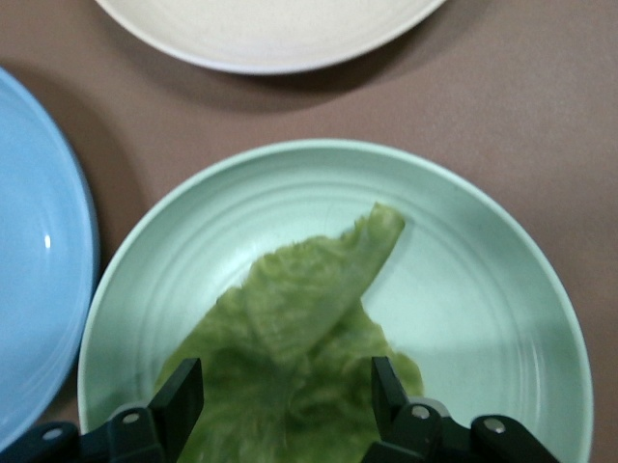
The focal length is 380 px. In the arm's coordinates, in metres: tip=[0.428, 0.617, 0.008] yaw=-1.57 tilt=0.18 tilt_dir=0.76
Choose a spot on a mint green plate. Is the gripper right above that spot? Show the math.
Mint green plate: at (483, 260)
Going straight down, the gripper lands at: (286, 368)
Error right in the picture ≈ 0.082 m
Error up in the picture ≈ 0.048 m
Picture right, in the arm's axes = (cos(yaw), sin(yaw)) = (cos(-1.57), sin(-1.57)) = (0.001, -1.000)
Picture up, in the arm's axes = (-sin(yaw), cos(yaw)) = (1.000, 0.001)
Move = error right × picture right + error up × picture up = 0.082 × (0.001, -1.000) + 0.048 × (1.000, 0.001) = (0.048, -0.082) m
Goal = tip + move = (0.428, 0.617) + (0.048, -0.082) = (0.476, 0.535) m
Distance to move = √(0.048² + (-0.082)²) = 0.095 m
Lined up (within 0.02 m)? 0.095 ≥ 0.02, so no
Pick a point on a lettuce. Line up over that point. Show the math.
Lettuce: at (290, 357)
Going straight down, the gripper lands at: (286, 368)
Error right in the picture ≈ 0.005 m
Error up in the picture ≈ 0.010 m
Picture right, in the arm's axes = (cos(yaw), sin(yaw)) = (cos(-1.57), sin(-1.57)) = (0.001, -1.000)
Picture up, in the arm's axes = (-sin(yaw), cos(yaw)) = (1.000, 0.001)
Move = error right × picture right + error up × picture up = 0.005 × (0.001, -1.000) + 0.010 × (1.000, 0.001) = (0.010, -0.005) m
Goal = tip + move = (0.428, 0.617) + (0.010, -0.005) = (0.438, 0.612) m
Distance to move = √(0.010² + (-0.005)²) = 0.011 m
Lined up already (within 0.02 m)? 0.011 < 0.02, so yes
